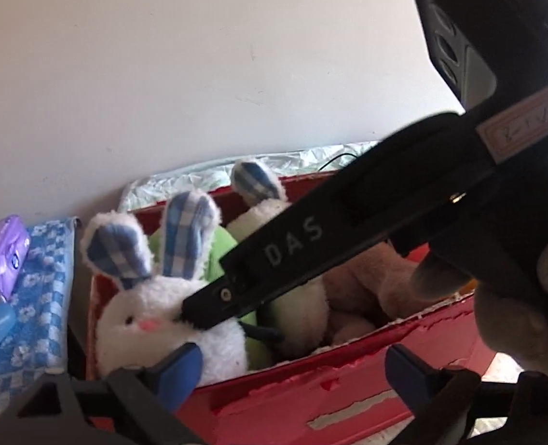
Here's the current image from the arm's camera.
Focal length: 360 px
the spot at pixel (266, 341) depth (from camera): 0.215 metres
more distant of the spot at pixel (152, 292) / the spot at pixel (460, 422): The spot at pixel (152, 292)
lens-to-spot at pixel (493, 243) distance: 0.100 metres
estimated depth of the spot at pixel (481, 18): 0.078 metres
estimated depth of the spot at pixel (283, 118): 0.711 metres
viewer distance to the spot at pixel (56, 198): 0.622 metres
